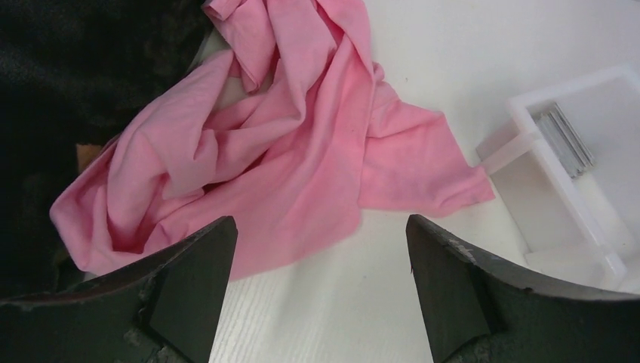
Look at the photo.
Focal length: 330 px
Which would the camera see as farther away: the spot at pixel column 247, row 237 or the spot at pixel column 250, row 79? Return JSON.
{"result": "spot at pixel column 250, row 79"}
I'd like to know which is nearer the camera: the spot at pixel column 290, row 229 or the spot at pixel column 167, row 170. Return JSON.
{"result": "spot at pixel column 167, row 170"}
how far apart the spot at pixel column 250, row 79 and the spot at pixel column 189, row 272
(in m) Return JSON.
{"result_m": 0.237}
how far away is the spot at pixel column 189, row 272 from the camera in this shot
(in m) Return JSON.
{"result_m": 0.097}
What's the camera's distance to the spot at pixel column 263, row 45 in m? Return JSON.
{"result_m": 0.291}
What depth does the camera see the spot at pixel column 318, row 131 at in m? Return JSON.
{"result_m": 0.263}
